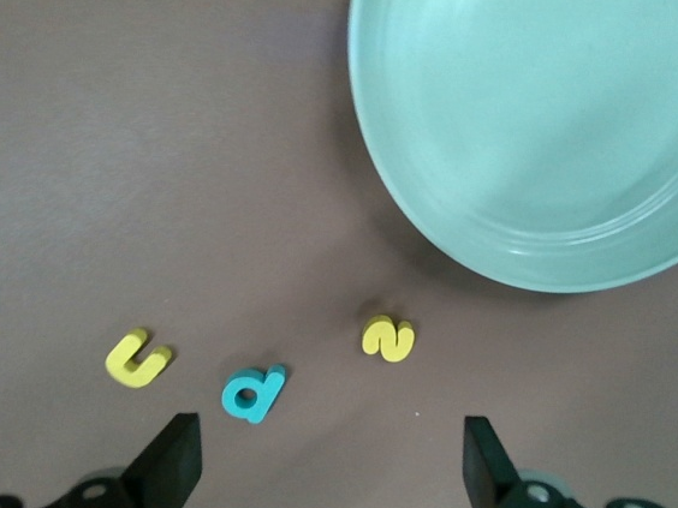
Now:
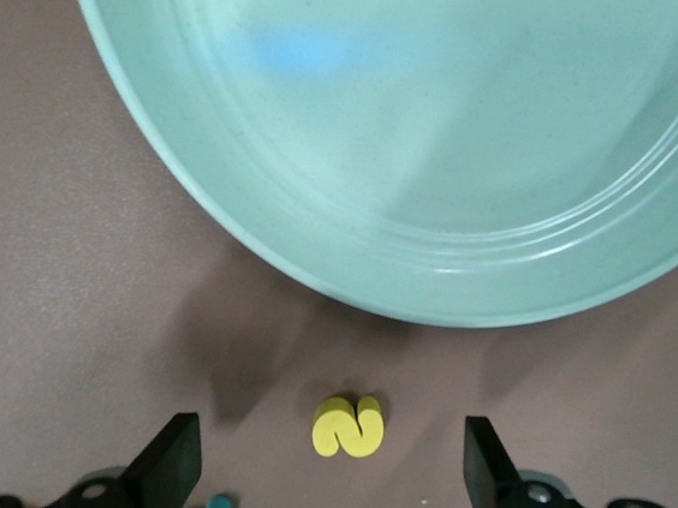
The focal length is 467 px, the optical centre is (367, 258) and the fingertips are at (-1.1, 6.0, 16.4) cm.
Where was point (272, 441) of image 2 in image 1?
[332, 334]
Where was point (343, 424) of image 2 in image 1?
[387, 333]
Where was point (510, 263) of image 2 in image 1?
[531, 254]
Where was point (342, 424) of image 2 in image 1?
[386, 333]
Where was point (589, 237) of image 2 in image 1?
[584, 252]
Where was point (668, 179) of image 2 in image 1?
[642, 230]
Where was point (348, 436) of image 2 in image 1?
[387, 343]
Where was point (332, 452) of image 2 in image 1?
[372, 352]
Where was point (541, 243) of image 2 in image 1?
[553, 247]
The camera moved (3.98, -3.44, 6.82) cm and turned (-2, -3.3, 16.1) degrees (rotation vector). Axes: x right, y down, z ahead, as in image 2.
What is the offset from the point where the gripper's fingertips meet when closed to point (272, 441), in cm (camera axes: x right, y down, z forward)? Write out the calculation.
Match in image 1: (332, 334)
Lens distortion: small
Corrected for the turn = (332, 334) rotated by (2, 3.3, -16.1) degrees = (379, 320)
Disparity in y = 320 - 441 = -121 px
Pixels from centre = 320 - 258 = 62 px
Depth = (focal length * move down - pixels from centre * move ahead) / disparity = (467 * (-3.44) - 62 * 6.82) / (-121) = (-1606.48 - 422.84) / (-121) = -2029.32 / (-121) = 16.8 cm
Right of the camera = (x - centre x) * depth / focal length = (272 - 367) * 16.8 / 467 = -3.4 cm
Down from the camera = (y - centre y) * depth / focal length = (441 - 258) * 16.8 / 467 = 6.6 cm
From the fingertips = (right, down, depth) - fingertips = (-3.4, 6.6, 16.8) - (-1.1, 6.0, 16.4) = (-2.3, 0.6, 0.4) cm
Between the fingers? maybe
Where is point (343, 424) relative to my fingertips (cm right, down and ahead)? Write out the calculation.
Match in image 1: (387, 333)
Lens distortion: small
Corrected for the turn = (387, 333) rotated by (2, 3.3, -16.1) degrees = (431, 305)
Disparity in y = 305 - 424 = -119 px
Pixels from centre = 305 - 258 = 47 px
Depth = (focal length * move down - pixels from centre * move ahead) / disparity = (467 * (-3.44) - 47 * 6.82) / (-119) = (-1606.48 - 320.54) / (-119) = -1927.02 / (-119) = 16.2 cm
Right of the camera = (x - centre x) * depth / focal length = (343 - 367) * 16.2 / 467 = -0.8 cm
Down from the camera = (y - centre y) * depth / focal length = (424 - 258) * 16.2 / 467 = 5.8 cm
From the fingertips = (right, down, depth) - fingertips = (-0.8, 5.8, 16.2) - (-1.1, 6.0, 16.4) = (0.3, -0.2, -0.2) cm
Between the fingers? yes
